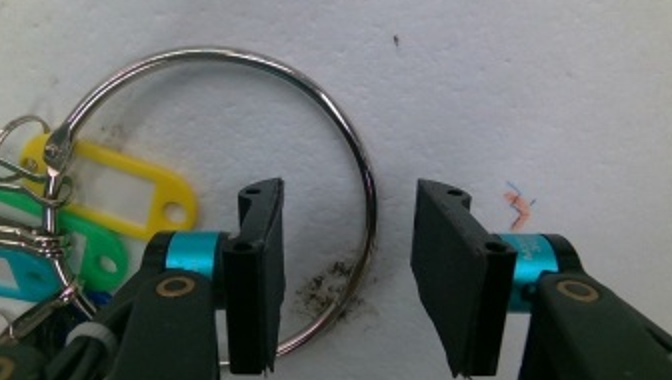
Q1. From this vantage point, how far off is point (251, 145) in metres? A rough figure will do.
A1. around 0.11 metres

Q2. Checking: how far is point (511, 203) from my camera right now in metres? A rough figure will do.
A2. around 0.12 metres

Q3. I want to know how far point (283, 367) is from the camera. (in metres) A rough figure will do.
A3. around 0.13 metres

Q4. Estimate depth: point (523, 167). (in metres) A rough figure will do.
A4. around 0.12 metres

